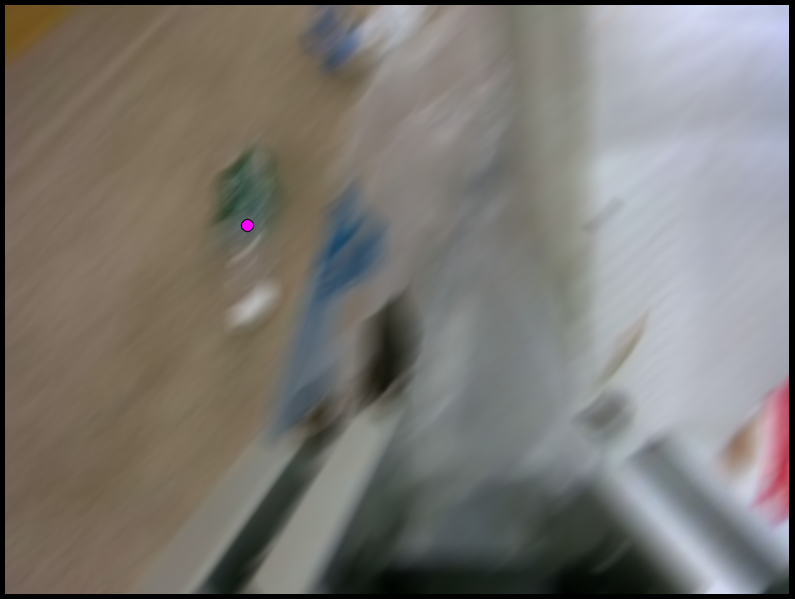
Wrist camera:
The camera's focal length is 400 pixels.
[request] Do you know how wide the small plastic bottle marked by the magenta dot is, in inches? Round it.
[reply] 2
